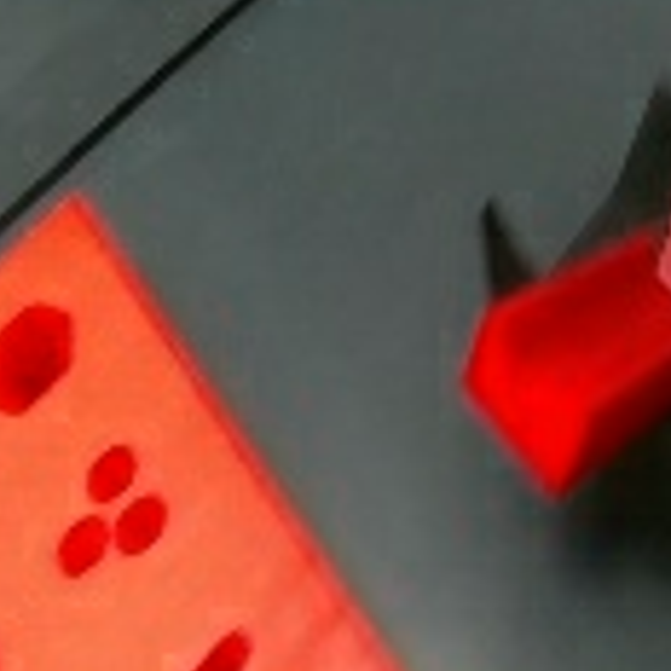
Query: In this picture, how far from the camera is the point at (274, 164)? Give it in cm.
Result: 44 cm
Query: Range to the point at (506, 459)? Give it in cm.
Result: 35 cm
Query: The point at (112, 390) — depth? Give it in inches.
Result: 14 in
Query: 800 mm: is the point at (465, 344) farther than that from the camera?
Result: No
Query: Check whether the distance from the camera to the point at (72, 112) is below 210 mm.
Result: No
